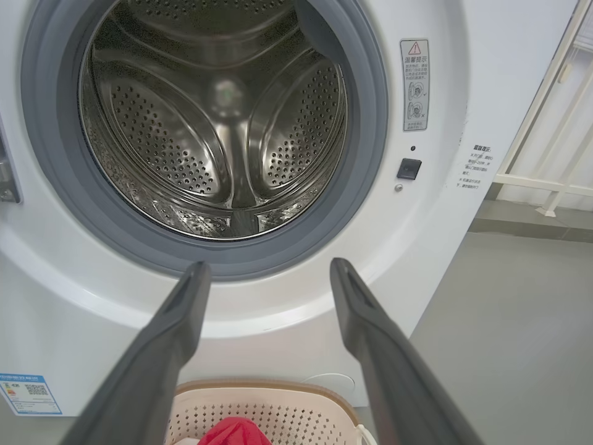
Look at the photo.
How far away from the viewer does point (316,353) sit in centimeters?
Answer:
It's roughly 44.4 centimeters from the lens.
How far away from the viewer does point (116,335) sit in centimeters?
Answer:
It's roughly 36.6 centimeters from the lens.
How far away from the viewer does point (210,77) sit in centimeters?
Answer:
It's roughly 56.9 centimeters from the lens.
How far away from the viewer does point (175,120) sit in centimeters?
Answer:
It's roughly 58.4 centimeters from the lens.
